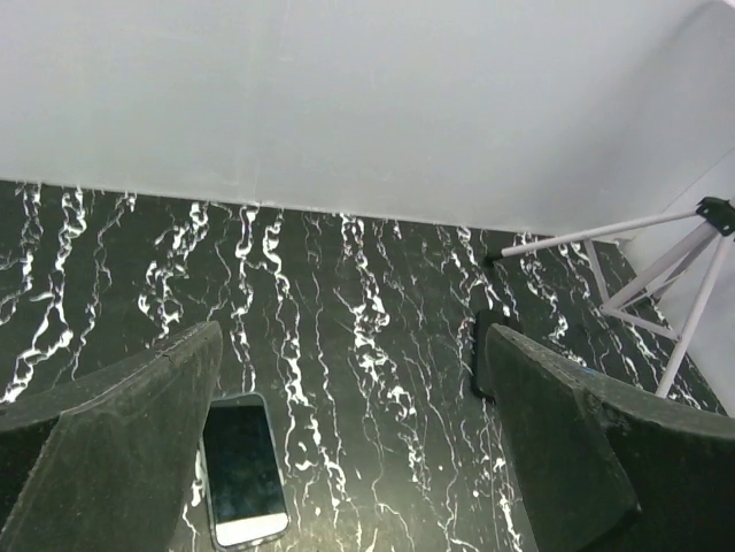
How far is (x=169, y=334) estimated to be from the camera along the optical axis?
1.747ft

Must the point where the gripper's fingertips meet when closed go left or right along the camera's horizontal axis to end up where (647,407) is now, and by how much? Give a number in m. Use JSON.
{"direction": "right", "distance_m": 0.054}

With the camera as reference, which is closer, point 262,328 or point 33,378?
point 33,378

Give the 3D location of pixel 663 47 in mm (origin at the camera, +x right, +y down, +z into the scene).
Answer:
(417, -318, 609)

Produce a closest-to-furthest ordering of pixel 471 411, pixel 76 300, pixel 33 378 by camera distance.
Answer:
pixel 33 378 → pixel 76 300 → pixel 471 411

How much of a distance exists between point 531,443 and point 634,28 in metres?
0.67

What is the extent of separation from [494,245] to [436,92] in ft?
1.03

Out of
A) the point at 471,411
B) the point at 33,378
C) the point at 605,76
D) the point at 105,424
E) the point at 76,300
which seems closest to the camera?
the point at 105,424

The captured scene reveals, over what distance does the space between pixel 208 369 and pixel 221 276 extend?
487 millimetres

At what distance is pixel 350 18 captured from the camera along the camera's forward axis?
516 mm

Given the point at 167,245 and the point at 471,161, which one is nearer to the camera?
the point at 167,245

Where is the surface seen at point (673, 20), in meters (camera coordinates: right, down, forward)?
(0.410, -0.338, 0.580)

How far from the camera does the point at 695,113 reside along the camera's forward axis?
713 mm

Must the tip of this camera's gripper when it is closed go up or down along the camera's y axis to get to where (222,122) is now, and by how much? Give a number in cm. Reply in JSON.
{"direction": "up", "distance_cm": 22.6}

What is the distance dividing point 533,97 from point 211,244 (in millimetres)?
503

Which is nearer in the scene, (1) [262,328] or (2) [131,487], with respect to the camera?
(2) [131,487]

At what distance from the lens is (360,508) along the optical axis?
474 mm

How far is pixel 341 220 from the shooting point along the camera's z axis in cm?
73.9

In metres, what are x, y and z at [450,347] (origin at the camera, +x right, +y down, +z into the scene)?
(0.131, 0.097, 0.641)

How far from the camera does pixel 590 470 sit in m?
0.09

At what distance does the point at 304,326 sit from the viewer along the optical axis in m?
0.59

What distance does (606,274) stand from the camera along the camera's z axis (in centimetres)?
86.9

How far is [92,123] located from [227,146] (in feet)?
0.55

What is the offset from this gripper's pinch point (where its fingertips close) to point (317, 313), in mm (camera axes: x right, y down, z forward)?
(-55, 27, 463)

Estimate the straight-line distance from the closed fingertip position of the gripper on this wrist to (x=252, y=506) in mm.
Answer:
372

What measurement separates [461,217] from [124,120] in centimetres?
55.1

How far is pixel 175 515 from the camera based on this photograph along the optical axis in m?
0.12
